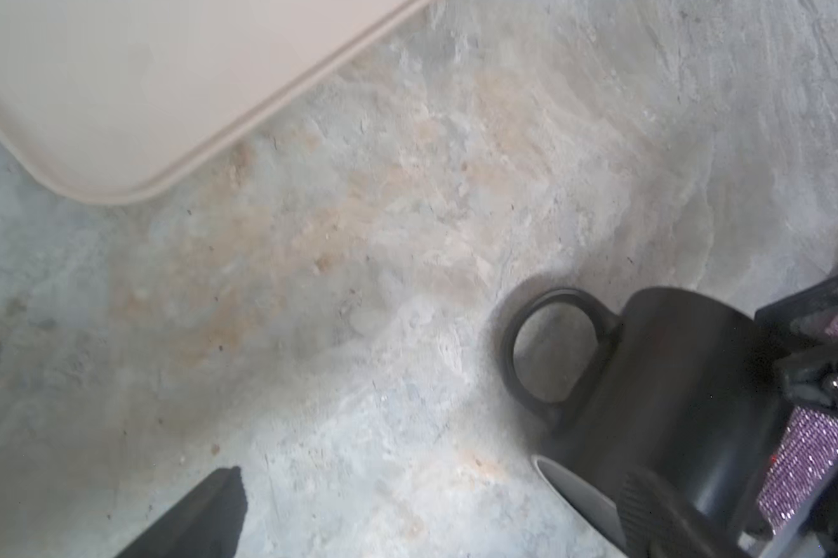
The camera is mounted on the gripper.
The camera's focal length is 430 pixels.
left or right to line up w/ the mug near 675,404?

right

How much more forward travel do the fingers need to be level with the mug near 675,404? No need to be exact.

0.07 m

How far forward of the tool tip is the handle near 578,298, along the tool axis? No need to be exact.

0.13 m

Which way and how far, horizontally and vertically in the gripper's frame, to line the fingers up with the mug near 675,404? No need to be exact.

right by 0.10 m; down by 0.05 m

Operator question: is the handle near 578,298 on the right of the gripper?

yes

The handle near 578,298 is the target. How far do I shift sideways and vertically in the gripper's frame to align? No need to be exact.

right by 0.08 m; down by 0.04 m

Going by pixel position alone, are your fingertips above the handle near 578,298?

no

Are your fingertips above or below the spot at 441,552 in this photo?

above

